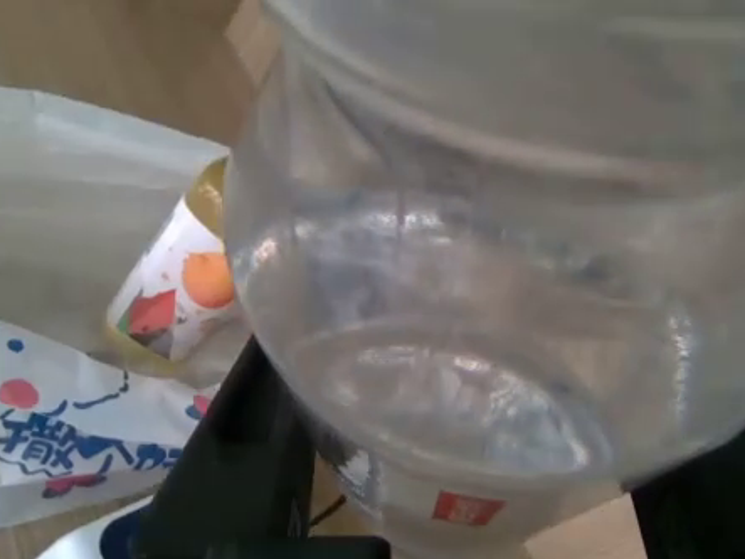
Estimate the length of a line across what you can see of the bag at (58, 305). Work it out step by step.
True size ≈ 22.2 cm
Edge pixels: (58, 98), (58, 512)
Size in pixels = 512 - 98 = 414 px
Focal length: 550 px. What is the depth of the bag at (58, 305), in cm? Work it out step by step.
Distance = focal length * true size / size in pixels = 550 * 22.2 / 414 = 29.5 cm
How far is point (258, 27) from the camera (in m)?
0.741
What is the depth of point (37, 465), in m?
0.250
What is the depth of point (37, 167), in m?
0.311
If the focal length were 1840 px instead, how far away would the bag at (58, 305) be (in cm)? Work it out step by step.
Distance = focal length * true size / size in pixels = 1840 * 22.2 / 414 = 98.7 cm
